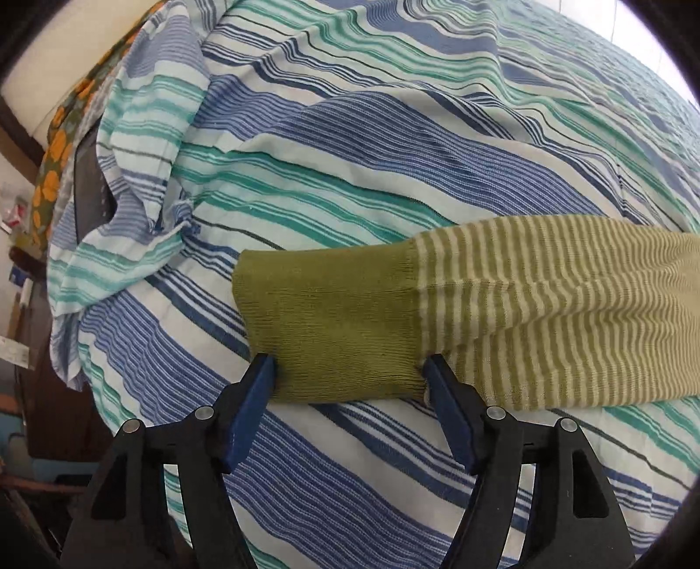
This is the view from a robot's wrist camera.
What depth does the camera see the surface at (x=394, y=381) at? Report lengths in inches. 4.0 inches.
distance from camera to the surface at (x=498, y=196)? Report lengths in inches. 5.0 inches.
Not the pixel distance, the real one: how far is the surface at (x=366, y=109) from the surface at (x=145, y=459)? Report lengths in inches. 8.0 inches.
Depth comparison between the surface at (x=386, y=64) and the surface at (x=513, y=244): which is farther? The surface at (x=386, y=64).
